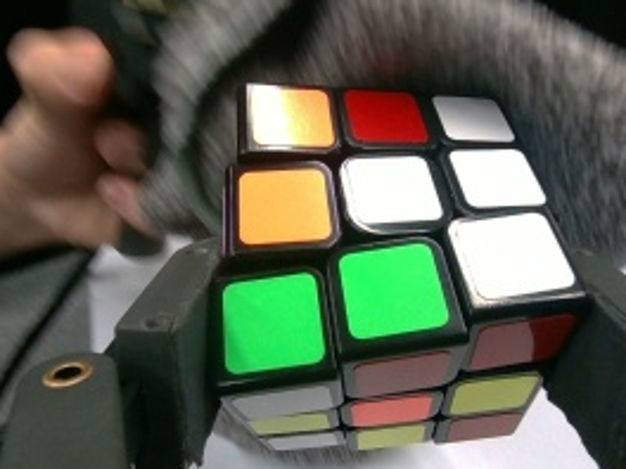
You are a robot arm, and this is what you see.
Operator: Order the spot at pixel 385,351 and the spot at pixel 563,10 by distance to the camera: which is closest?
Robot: The spot at pixel 385,351
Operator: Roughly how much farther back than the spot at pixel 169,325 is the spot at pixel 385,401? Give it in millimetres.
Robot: 22 mm
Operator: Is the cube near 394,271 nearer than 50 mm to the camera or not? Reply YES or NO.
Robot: NO
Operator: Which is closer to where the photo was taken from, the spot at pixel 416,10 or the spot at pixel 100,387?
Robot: The spot at pixel 100,387
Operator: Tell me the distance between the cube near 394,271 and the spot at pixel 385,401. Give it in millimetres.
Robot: 24 mm
